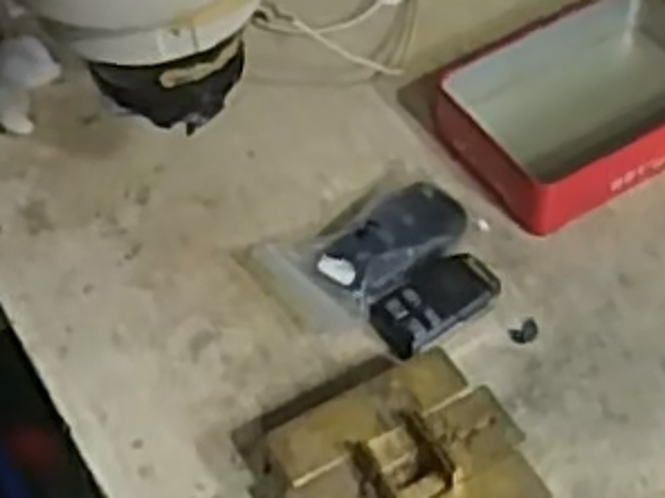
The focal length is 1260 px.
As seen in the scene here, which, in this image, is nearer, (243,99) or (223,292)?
(223,292)

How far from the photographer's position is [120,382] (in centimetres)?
53.7

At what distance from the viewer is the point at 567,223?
1.857ft

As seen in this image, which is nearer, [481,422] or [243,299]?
[481,422]

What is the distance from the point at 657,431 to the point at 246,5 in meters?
0.232

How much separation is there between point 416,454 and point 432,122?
0.201 m

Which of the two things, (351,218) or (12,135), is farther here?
(12,135)

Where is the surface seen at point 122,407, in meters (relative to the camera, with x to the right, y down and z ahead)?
(-0.087, 0.066, 0.532)

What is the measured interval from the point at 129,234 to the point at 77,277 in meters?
0.031

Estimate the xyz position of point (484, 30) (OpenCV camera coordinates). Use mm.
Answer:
(78, -113, 641)

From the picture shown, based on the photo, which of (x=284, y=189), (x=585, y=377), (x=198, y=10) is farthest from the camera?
(x=284, y=189)

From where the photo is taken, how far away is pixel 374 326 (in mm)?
528

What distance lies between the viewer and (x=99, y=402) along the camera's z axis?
0.534 metres

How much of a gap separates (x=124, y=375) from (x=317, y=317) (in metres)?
0.085

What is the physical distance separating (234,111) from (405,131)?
84 millimetres

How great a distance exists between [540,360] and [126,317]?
17.9 centimetres

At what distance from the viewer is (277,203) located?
1.896 ft

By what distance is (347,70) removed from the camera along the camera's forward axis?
63.0 cm

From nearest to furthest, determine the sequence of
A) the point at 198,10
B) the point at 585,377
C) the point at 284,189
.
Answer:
the point at 198,10 < the point at 585,377 < the point at 284,189

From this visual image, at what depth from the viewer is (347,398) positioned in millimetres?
484

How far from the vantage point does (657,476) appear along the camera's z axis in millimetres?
487

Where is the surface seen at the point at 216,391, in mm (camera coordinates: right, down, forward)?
(-48, 59, 529)

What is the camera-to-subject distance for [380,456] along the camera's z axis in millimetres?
471
